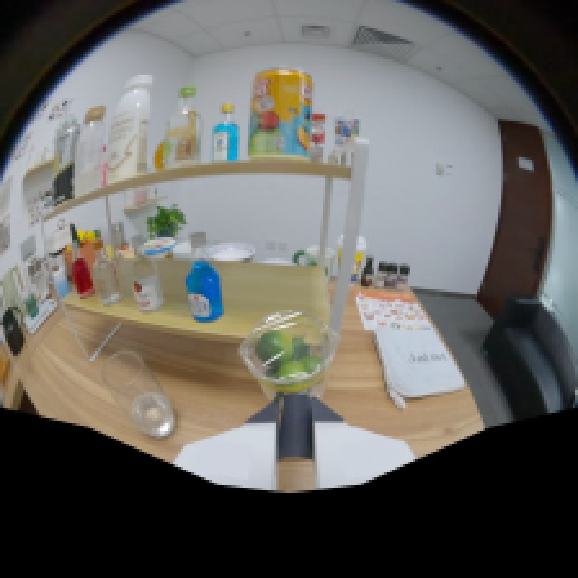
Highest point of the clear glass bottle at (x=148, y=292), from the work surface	9.0 inches.
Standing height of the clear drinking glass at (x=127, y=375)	5.4 inches.
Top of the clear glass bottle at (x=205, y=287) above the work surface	9.0 inches.
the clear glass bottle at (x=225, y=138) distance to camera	9.1 inches.
